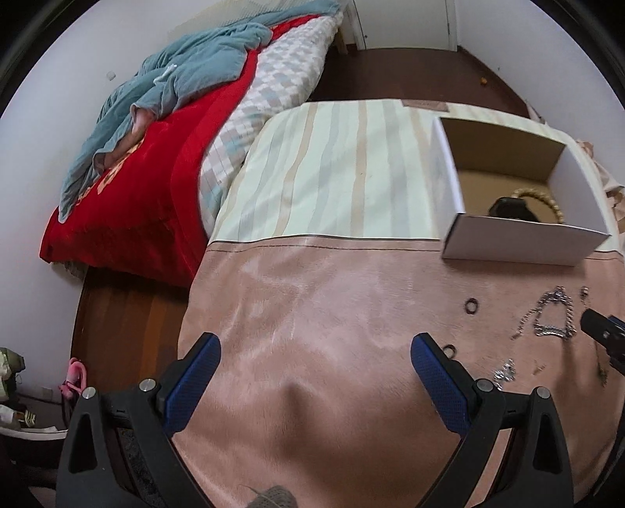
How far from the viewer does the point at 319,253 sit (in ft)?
0.742

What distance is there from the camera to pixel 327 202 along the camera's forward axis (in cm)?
24.7

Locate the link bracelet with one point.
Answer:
(555, 321)

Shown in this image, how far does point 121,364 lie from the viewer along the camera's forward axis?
2.600 feet

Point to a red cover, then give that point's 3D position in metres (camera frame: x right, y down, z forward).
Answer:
(149, 188), at (-0.269, -0.125, 0.308)

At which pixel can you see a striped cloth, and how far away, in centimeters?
[332, 176], 26.1 centimeters

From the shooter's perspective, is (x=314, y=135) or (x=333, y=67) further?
(x=333, y=67)

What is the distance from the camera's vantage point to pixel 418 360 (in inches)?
3.99

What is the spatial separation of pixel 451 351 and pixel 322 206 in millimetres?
188

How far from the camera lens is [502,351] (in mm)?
145

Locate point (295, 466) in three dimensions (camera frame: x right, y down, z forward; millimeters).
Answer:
(-16, 172, 152)

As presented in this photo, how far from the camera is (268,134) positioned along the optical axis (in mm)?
332

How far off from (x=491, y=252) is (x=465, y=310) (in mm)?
56

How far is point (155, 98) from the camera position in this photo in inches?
17.22

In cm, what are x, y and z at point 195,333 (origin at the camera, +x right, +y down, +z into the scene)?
(-12.8, 7.4, 22.7)

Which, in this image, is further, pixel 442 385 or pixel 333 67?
pixel 333 67

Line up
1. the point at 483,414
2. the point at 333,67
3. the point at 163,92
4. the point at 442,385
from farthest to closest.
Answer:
the point at 333,67
the point at 163,92
the point at 442,385
the point at 483,414

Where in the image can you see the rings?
(472,306)

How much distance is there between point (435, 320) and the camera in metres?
0.175

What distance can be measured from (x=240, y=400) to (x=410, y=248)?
0.208 meters

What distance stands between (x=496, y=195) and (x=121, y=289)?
1.446 m
